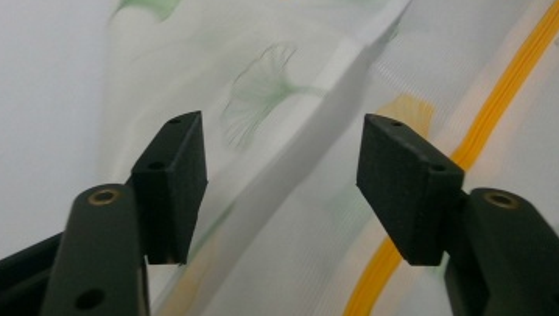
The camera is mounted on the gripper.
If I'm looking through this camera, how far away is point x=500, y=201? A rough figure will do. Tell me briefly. 8 cm from the camera.
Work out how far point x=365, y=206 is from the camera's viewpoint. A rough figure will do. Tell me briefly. The depth is 16 cm.
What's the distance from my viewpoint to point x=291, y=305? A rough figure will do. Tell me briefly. Around 15 cm.
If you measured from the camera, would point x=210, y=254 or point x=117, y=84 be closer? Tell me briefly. Point x=210, y=254 is nearer.
